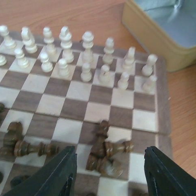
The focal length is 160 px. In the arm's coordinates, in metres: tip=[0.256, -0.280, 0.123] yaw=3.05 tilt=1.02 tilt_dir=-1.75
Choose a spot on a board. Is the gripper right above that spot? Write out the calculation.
Board: at (55, 104)
Where the gripper would land: (99, 176)
Gap right in the picture ~ -0.061 m
Gap up in the picture ~ 0.084 m
Picture right, in the arm's axes = (cos(yaw), sin(yaw)) = (cos(3.05), sin(3.05)) = (-0.996, 0.091)
Picture up, in the arm's axes = (-sin(yaw), cos(yaw)) = (-0.091, -0.996)
Move = gap right * picture right + gap up * picture up = -0.061 * (-0.996, 0.091) + 0.084 * (-0.091, -0.996) = (0.053, -0.089) m
Target = tip + move = (0.256, -0.280) + (0.053, -0.089) = (0.309, -0.369) m
Distance to move = sqrt(0.053**2 + (-0.089)**2) = 0.104 m
Lined up (within 0.02 m)? 0.104 >= 0.02, so no
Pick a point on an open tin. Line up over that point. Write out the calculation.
Open tin: at (183, 32)
Where the gripper would land: (99, 176)
Gap right in the picture ~ 0.186 m
Gap up in the picture ~ 0.305 m
Picture right, in the arm's axes = (cos(yaw), sin(yaw)) = (cos(3.05), sin(3.05)) = (-0.996, 0.091)
Picture up, in the arm's axes = (-sin(yaw), cos(yaw)) = (-0.091, -0.996)
Move = gap right * picture right + gap up * picture up = 0.186 * (-0.996, 0.091) + 0.305 * (-0.091, -0.996) = (-0.213, -0.287) m
Target = tip + move = (0.256, -0.280) + (-0.213, -0.287) = (0.043, -0.567) m
Distance to move = sqrt((-0.213)**2 + (-0.287)**2) = 0.357 m
Lined up to begin with (within 0.02 m)? 0.357 >= 0.02, so no
